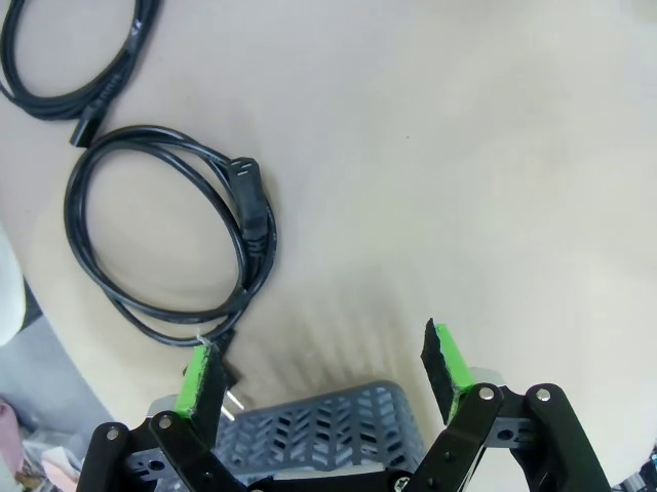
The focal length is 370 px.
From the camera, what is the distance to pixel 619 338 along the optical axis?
0.26 m

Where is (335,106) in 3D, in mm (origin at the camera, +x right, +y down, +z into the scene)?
(4, -87, 211)

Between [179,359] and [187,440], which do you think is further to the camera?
[179,359]

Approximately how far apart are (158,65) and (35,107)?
111mm

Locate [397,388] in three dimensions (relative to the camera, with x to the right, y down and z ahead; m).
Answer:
(0.053, 0.106, 0.272)

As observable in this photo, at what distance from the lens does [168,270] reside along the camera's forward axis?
252 mm

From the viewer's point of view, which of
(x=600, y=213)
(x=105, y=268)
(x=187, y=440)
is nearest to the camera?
(x=187, y=440)

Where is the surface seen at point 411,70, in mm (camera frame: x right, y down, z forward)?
(49, -108, 201)

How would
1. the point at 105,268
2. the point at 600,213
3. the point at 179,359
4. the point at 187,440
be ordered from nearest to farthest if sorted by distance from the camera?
1. the point at 187,440
2. the point at 600,213
3. the point at 105,268
4. the point at 179,359

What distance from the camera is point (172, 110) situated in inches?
8.42

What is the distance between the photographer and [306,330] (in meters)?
0.26

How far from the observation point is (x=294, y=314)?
25.9 cm

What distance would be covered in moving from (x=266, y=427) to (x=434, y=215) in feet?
0.66

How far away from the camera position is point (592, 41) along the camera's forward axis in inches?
7.14

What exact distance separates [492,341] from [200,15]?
30.8 centimetres

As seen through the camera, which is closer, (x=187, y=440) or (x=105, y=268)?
(x=187, y=440)

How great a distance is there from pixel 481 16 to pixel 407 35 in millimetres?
52

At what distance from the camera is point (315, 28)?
195 millimetres

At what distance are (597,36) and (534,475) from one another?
0.886 ft

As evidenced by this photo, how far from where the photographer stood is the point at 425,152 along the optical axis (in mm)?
218

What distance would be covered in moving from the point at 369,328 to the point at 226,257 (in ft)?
0.36

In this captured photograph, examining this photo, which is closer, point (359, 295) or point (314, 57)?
point (314, 57)

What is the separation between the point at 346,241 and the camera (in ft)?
0.79
